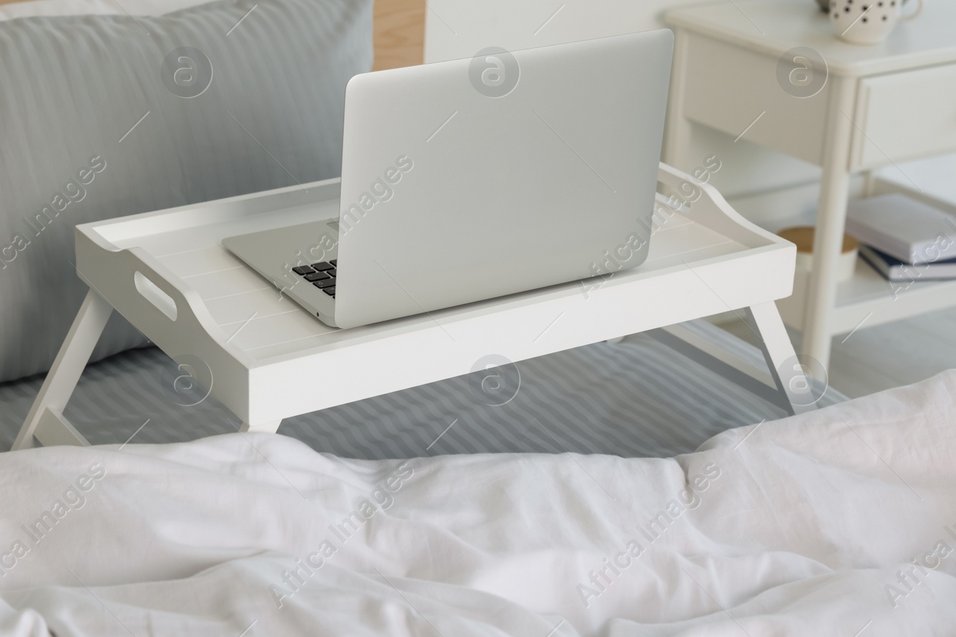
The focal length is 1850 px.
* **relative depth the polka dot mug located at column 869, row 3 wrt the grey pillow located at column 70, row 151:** 0.58 m.
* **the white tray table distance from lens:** 1.55 m.
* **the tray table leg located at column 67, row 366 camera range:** 1.74 m.
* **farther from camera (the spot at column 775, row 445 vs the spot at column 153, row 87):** The spot at column 153, row 87.
